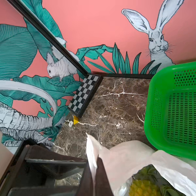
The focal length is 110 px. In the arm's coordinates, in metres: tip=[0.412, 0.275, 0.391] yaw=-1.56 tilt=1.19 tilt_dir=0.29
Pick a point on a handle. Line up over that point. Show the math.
Handle: at (90, 152)
Where the gripper would land: (159, 182)
Gap right in the image ≈ 0.002 m
Gap up in the image ≈ 0.006 m
Image right, in the arm's axes = (cos(yaw), sin(yaw)) = (cos(-1.56), sin(-1.56)) = (0.011, -1.000)
Image up, in the arm's axes = (-sin(yaw), cos(yaw)) = (1.000, 0.011)
Move = gap right × image right + gap up × image up = 0.002 × (0.011, -1.000) + 0.006 × (1.000, 0.011) = (0.006, -0.002) m
Goal = tip + move = (0.412, 0.275) + (0.006, -0.002) = (0.418, 0.273) m
Distance to move = √(0.006² + (-0.002)²) = 0.006 m
Already lined up (within 0.02 m)? 0.006 < 0.02, so yes
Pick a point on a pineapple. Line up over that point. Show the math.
Pineapple: at (144, 187)
Where the gripper would land: (159, 182)
Gap right in the image ≈ -0.033 m
Gap up in the image ≈ -0.013 m
Image right, in the arm's axes = (cos(yaw), sin(yaw)) = (cos(-1.56), sin(-1.56)) = (0.011, -1.000)
Image up, in the arm's axes = (-sin(yaw), cos(yaw)) = (1.000, 0.011)
Move = gap right × image right + gap up × image up = -0.033 × (0.011, -1.000) + (-0.013) × (1.000, 0.011) = (-0.013, 0.033) m
Goal = tip + move = (0.412, 0.275) + (-0.013, 0.033) = (0.399, 0.308) m
Distance to move = √((-0.013)² + 0.033²) = 0.035 m
Already lined up (within 0.02 m)? 0.035 ≥ 0.02, so no
